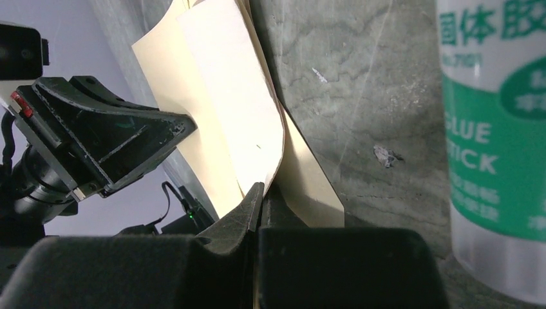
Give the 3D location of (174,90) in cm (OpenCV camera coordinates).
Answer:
(-7.2, -4.4, 19.4)

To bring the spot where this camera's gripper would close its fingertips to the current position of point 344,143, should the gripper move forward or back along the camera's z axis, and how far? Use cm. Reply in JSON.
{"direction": "back", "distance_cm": 6.0}

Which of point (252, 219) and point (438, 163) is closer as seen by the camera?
point (438, 163)

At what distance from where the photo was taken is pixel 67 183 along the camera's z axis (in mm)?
208

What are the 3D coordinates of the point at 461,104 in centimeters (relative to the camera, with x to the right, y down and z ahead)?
(2.4, -0.6, 3.6)

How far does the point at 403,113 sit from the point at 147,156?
0.195 m

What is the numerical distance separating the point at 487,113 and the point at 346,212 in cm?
7.6

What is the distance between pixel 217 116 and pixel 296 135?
0.072m

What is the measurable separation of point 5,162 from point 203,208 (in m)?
0.249

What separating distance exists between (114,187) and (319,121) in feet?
0.639

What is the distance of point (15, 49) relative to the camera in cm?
21.8

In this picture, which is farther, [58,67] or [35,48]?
[58,67]

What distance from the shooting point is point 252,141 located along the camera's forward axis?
142 mm

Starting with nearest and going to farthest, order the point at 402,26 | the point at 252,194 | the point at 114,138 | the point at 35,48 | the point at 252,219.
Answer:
the point at 402,26
the point at 252,219
the point at 252,194
the point at 114,138
the point at 35,48

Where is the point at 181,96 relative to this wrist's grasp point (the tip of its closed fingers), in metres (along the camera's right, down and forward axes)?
(-0.060, -0.058, 0.041)

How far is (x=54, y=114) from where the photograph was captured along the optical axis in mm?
203

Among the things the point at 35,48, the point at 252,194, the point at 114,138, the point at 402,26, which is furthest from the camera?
the point at 35,48

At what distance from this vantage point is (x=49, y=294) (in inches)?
1.16

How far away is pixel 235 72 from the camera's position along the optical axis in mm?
124

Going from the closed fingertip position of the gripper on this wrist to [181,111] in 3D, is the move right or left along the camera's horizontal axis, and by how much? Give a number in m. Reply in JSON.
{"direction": "left", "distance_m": 0.063}

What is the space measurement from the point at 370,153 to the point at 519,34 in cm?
5.4

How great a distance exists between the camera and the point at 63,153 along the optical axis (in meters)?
0.211

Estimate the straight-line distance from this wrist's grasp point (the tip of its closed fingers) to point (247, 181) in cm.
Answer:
1.6

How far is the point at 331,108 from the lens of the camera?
0.283 feet

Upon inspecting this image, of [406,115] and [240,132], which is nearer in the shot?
[406,115]

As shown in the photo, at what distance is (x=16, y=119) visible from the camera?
0.675 feet

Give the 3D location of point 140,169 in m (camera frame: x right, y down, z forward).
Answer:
(-0.107, 0.013, 0.217)
